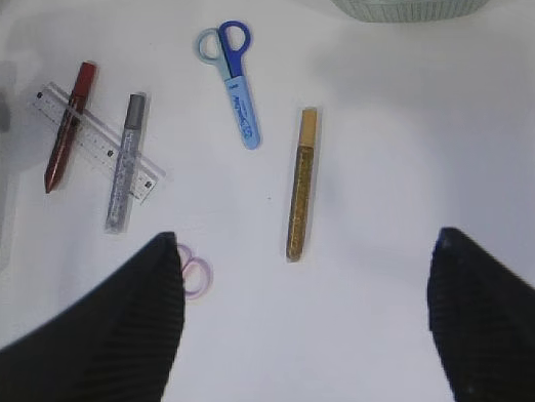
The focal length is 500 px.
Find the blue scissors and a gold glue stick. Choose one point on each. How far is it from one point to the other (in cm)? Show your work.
Blue scissors: pixel (227, 59), depth ≈ 47.1 cm
Gold glue stick: pixel (309, 117), depth ≈ 43.9 cm
Difference across the image ≈ 9.4 cm
Depth difference = 47.1 - 43.9 = 3.2 cm
Total distance = sqrt(difference across the image^2 + depth difference^2) = sqrt(9.4^2 + 3.2^2) = 9.9 cm
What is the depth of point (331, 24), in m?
0.46
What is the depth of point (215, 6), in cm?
48.6
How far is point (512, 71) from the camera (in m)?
0.41
